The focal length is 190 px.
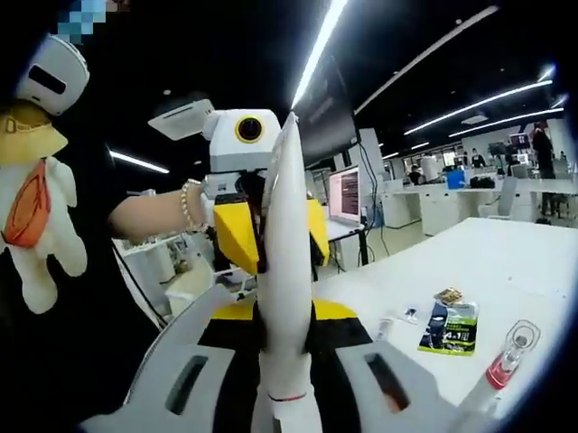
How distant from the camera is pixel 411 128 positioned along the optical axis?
4.192 meters

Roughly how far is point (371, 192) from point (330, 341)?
4.337 meters

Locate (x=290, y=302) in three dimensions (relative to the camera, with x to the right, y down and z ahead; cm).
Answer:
(0.2, 3.9, 8.0)

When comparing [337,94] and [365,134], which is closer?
[337,94]

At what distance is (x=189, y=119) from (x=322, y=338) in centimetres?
306.5

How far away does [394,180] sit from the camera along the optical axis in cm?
334.3

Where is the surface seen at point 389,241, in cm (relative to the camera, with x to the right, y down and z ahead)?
(169.3, 40.0, 279.3)

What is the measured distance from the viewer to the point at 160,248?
3230 millimetres

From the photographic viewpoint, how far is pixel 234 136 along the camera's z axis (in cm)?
16.6

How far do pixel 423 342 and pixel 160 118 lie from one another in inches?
124.86

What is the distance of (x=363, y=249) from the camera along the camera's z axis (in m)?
0.891

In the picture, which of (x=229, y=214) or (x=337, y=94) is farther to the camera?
(x=337, y=94)

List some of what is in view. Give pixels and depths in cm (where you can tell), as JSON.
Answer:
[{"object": "white squeeze tube", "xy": [287, 225], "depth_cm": 8.4}, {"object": "red band", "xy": [498, 373]}, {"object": "green packet", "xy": [450, 329]}]

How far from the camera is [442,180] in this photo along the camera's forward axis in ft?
10.640

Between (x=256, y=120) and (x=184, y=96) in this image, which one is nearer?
(x=256, y=120)

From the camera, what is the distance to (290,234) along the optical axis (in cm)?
8.3

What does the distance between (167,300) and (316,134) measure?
159.5 cm

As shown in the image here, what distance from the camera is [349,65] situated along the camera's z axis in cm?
203.7
